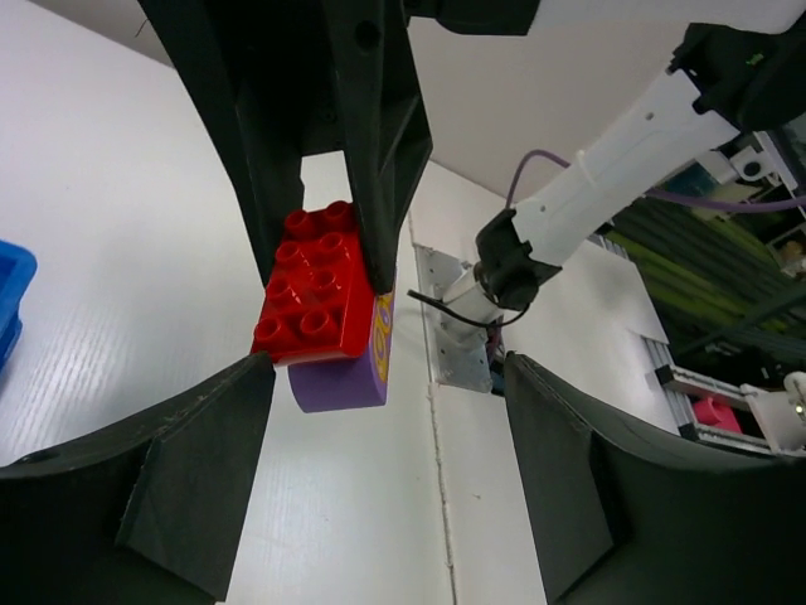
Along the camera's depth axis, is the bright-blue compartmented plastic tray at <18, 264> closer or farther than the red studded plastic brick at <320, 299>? farther
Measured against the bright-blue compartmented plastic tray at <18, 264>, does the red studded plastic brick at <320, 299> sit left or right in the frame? right
